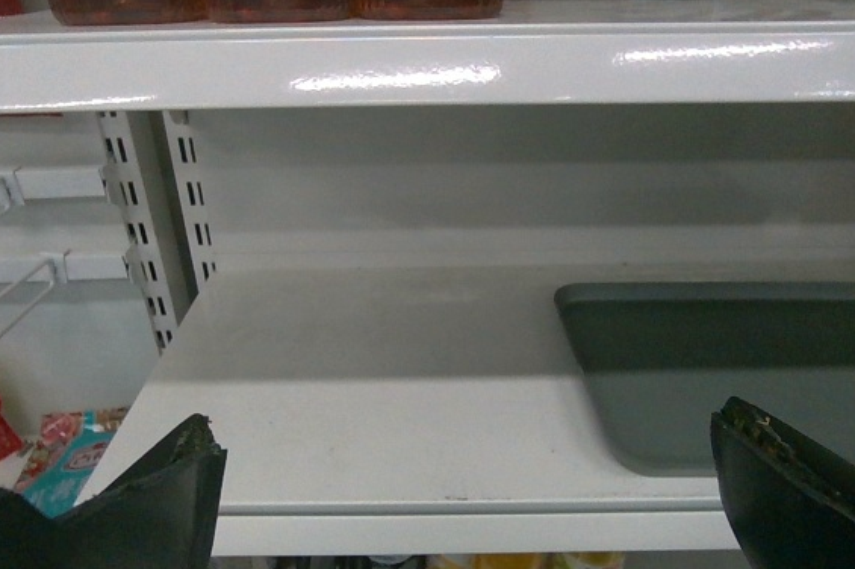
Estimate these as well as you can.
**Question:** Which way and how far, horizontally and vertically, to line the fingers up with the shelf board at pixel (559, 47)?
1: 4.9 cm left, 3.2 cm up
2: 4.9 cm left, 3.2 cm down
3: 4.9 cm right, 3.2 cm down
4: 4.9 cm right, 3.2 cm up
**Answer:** 4

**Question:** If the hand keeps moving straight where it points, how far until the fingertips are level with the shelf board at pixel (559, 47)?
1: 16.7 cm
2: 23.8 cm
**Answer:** 1

